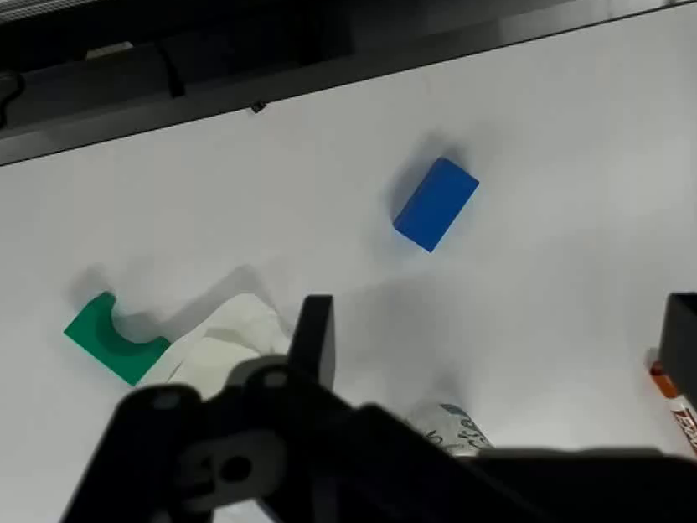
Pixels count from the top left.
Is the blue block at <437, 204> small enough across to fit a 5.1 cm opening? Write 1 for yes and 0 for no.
1
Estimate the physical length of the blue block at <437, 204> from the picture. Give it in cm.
6.2 cm.
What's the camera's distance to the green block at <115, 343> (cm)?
43.5 cm.
